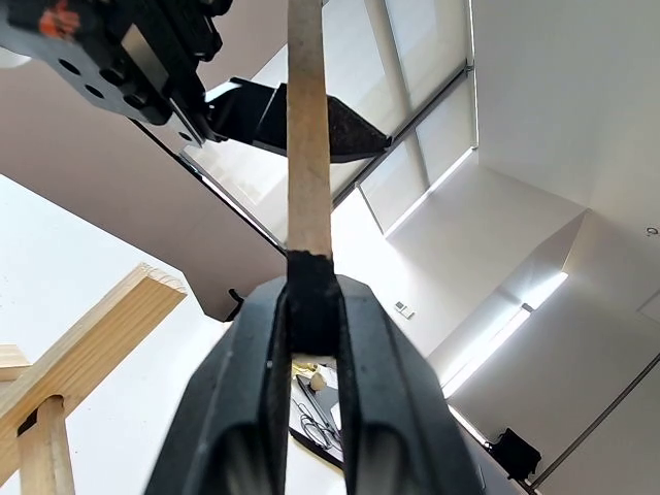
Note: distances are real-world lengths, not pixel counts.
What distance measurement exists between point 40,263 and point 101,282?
105mm

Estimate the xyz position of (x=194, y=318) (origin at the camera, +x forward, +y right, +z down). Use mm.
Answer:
(765, -312, 129)

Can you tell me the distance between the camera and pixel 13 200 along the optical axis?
0.563 meters

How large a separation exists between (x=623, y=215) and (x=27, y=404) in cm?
274.0

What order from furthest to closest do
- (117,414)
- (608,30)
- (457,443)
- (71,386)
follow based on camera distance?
1. (608,30)
2. (117,414)
3. (71,386)
4. (457,443)

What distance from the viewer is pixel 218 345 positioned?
0.068 meters

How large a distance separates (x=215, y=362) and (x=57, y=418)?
17.9 centimetres

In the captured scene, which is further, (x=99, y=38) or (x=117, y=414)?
(x=117, y=414)

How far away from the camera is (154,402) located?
1.484 ft

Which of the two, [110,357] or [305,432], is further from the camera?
[305,432]

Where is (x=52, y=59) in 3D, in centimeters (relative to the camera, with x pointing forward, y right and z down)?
(12.5, -11.0, -8.4)

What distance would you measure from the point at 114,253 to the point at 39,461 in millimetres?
668

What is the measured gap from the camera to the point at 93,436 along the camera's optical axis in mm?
343

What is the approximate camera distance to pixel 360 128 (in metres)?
0.160

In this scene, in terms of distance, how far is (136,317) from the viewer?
0.194 m

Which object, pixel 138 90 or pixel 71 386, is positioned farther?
pixel 71 386

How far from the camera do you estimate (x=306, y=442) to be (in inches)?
27.69

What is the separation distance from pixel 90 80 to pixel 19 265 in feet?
1.552

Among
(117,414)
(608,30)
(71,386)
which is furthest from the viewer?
(608,30)

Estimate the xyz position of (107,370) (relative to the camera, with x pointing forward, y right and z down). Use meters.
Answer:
(0.203, -0.139, 0.068)

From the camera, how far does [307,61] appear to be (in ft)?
0.393

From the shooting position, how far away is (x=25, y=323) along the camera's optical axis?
0.387m

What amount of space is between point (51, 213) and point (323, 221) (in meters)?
0.777
